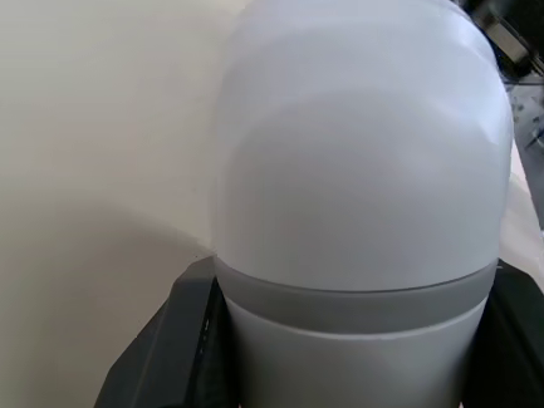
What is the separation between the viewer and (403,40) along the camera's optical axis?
0.065 meters

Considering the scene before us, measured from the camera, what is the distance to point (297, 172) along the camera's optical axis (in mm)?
61

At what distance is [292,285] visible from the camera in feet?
0.207

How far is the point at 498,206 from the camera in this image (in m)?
0.065

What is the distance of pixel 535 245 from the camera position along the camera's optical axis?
293 millimetres

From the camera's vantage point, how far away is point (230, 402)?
0.245 ft

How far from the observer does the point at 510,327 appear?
0.215 feet

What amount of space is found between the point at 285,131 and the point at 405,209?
0.058ft

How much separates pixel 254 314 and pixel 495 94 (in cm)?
4.5

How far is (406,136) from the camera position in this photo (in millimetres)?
60

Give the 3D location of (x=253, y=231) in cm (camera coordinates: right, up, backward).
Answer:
(-0.2, -0.4, -6.4)

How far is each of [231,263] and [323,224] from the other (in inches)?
0.59

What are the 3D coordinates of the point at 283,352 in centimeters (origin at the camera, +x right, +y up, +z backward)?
(0.2, -2.0, -6.7)

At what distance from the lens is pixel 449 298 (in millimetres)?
63

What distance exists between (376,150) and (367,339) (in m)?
0.024

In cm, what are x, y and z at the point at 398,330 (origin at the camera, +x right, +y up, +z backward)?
(1.7, -1.6, -6.3)

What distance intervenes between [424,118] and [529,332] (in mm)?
32
